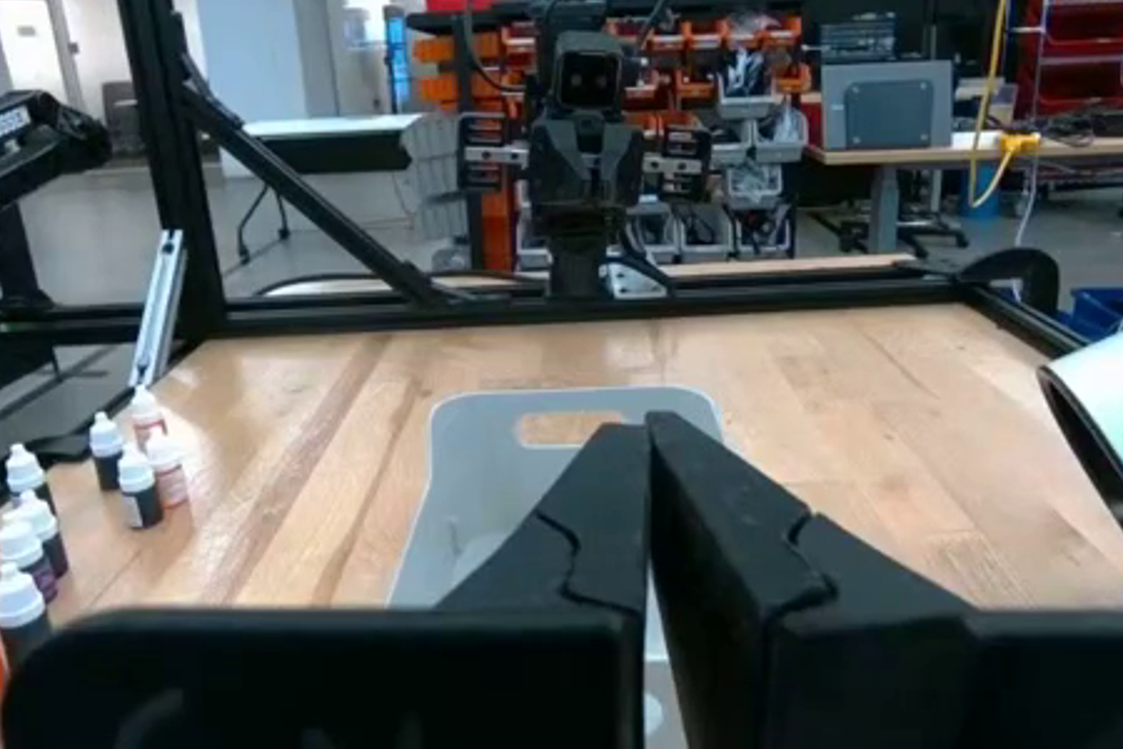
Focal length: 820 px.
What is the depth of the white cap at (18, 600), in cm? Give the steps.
Actual size ≈ 2.5 cm
Opposite edges: (14, 566), (21, 626)
Apparent size = √((21 - 14)² + (626 - 566)²) = 60 px
Depth = focal length × actual size / apparent size = 820 × 2.5 / 60 = 34.2 cm
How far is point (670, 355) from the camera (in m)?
0.672
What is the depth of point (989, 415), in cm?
53.6
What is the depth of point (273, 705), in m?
0.037
